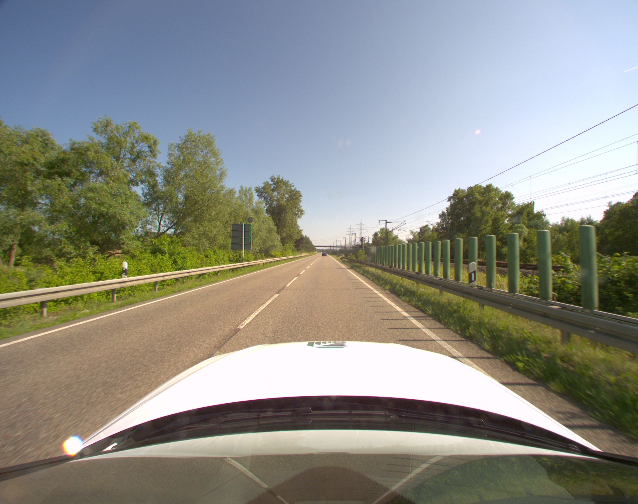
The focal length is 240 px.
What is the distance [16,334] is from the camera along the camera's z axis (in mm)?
4733

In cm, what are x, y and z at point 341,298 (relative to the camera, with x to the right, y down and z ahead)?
(58, 155, 785)

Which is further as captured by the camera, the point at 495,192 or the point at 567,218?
the point at 495,192

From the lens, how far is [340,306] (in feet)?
21.8

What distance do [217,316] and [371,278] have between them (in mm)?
8995

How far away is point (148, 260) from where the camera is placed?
41.0 feet

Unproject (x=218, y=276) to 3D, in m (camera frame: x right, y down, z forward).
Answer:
(-6.93, 1.70, 15.74)

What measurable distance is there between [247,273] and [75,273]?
388 inches

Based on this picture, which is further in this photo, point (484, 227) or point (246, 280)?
point (484, 227)

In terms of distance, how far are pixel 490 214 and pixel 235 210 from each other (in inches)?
2375

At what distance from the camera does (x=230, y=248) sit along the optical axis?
28.2 meters

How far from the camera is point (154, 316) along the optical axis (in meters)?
5.84

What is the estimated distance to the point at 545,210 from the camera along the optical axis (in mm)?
65076

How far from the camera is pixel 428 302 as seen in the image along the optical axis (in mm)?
6520

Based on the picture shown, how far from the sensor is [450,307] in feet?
19.3

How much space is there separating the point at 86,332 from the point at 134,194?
14.4m

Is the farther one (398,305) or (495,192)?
(495,192)

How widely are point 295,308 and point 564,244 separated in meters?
61.8

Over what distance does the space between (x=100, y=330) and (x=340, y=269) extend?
17.1 m

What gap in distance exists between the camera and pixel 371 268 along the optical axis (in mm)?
19086

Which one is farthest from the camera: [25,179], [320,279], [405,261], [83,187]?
[83,187]

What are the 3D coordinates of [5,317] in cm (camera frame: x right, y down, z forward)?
(-723, 150, 542)

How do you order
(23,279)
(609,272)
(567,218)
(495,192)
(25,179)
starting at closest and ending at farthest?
(609,272) < (23,279) < (25,179) < (567,218) < (495,192)
